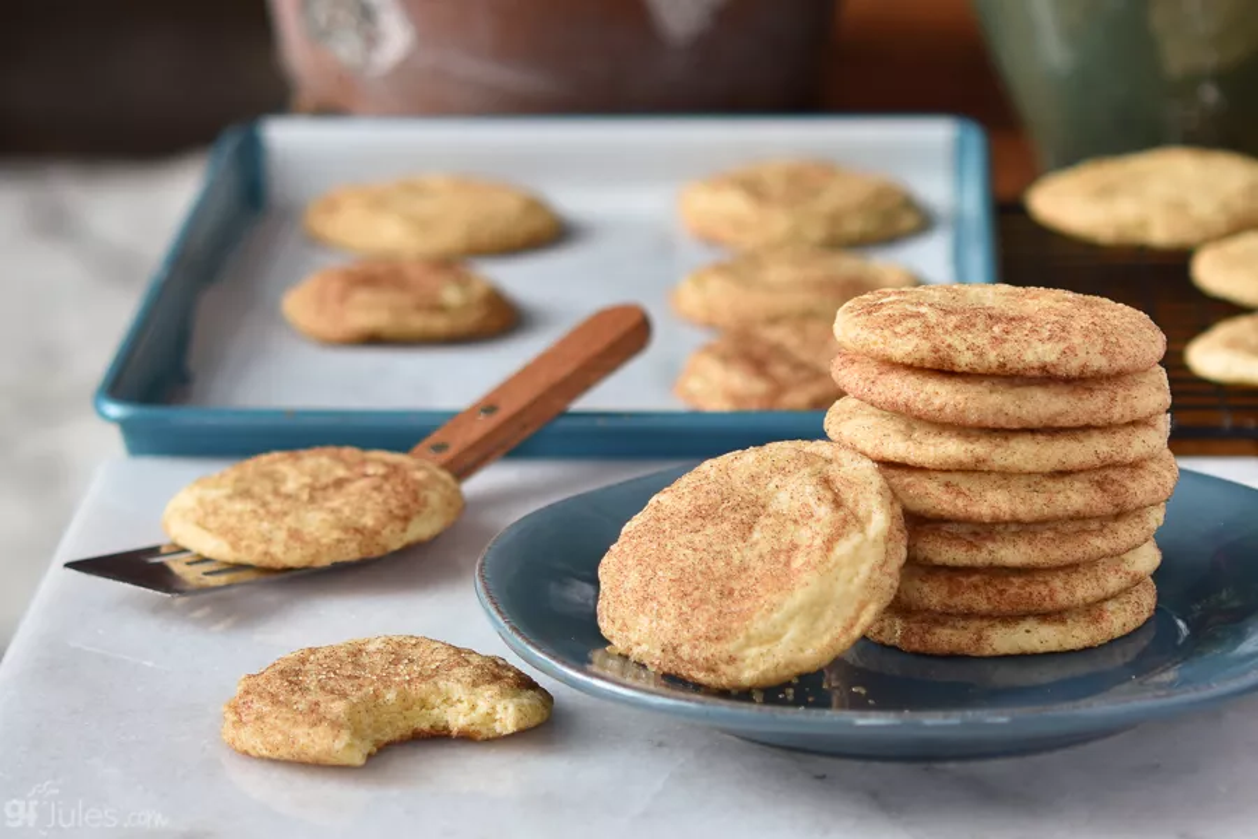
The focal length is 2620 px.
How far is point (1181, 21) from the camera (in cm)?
95.7
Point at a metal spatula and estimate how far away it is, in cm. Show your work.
Pixel: (439, 448)
Opposite edges: (74, 569), (649, 334)
Apparent size = √((649 - 74)² + (569 - 334)²) = 621 px
Physical size ≈ 16.8 cm
Depth = focal length × physical size / apparent size = 2620 × 16.8 / 621 = 70.9 cm
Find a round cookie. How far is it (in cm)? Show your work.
Pixel: (1004, 396)
Opposite edges: (836, 382), (1169, 404)
Apparent size = √((1169 - 836)² + (404 - 382)²) = 334 px
Physical size ≈ 6.9 cm
Depth = focal length × physical size / apparent size = 2620 × 6.9 / 334 = 54.1 cm
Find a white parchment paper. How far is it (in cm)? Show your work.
Pixel: (545, 280)
Opposite edges: (199, 319), (953, 157)
Apparent size = √((953 - 199)² + (319 - 157)²) = 771 px
Physical size ≈ 29.8 cm
Depth = focal length × physical size / apparent size = 2620 × 29.8 / 771 = 101.3 cm
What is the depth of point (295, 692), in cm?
56.7
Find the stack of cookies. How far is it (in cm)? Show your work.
Pixel: (1011, 462)
Opposite edges: (958, 285), (1069, 649)
Apparent size = √((1069 - 958)² + (649 - 285)²) = 381 px
Physical size ≈ 8.0 cm
Depth = focal length × physical size / apparent size = 2620 × 8.0 / 381 = 55.0 cm
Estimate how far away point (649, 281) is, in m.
0.96
